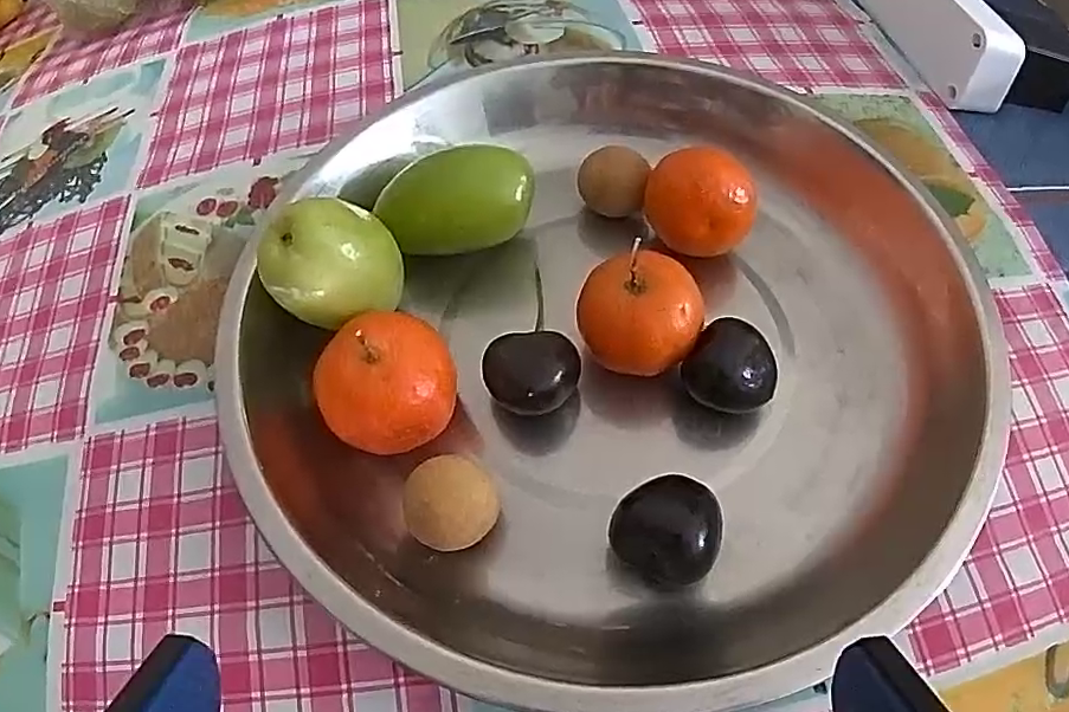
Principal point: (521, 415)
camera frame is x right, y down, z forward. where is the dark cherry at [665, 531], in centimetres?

(3.5, 2.4, 17.4)

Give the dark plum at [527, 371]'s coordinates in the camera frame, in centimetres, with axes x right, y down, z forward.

(0.2, -1.7, 19.9)

